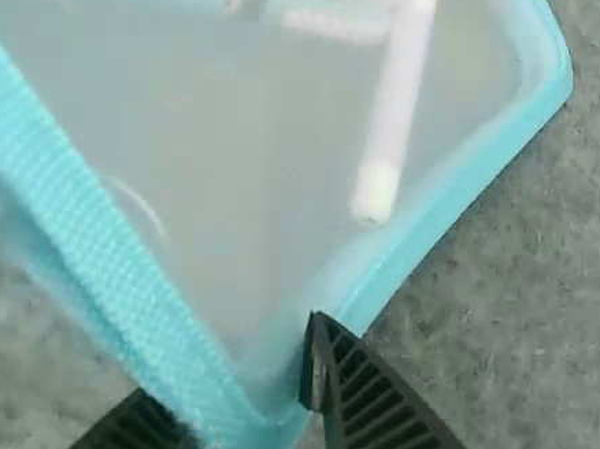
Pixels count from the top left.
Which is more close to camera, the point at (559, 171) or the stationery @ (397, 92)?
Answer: Closer: the stationery @ (397, 92)
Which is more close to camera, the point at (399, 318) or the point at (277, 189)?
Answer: Closer: the point at (277, 189)
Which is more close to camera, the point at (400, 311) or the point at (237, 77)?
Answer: Closer: the point at (237, 77)
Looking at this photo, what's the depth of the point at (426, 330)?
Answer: Roughly 20.1 cm from the viewpoint.
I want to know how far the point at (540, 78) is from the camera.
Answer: I'd estimate 19.6 cm.
